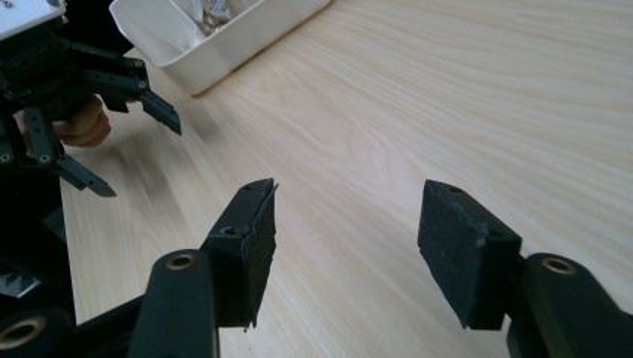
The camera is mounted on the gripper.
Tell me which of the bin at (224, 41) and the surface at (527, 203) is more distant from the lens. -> bin at (224, 41)
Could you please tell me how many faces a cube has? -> Six faces
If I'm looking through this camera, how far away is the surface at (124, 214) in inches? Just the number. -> 11.8
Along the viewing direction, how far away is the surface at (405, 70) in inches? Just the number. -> 10.8
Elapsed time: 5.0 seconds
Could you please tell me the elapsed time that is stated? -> The elapsed time is 5.0 seconds.
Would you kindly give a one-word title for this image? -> Grippers
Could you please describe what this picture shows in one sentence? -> A pair of black gripper jaws is held open above a light wood-grain surface, with another black gripper, part of a hand and a white container holding a few items at the upper left.
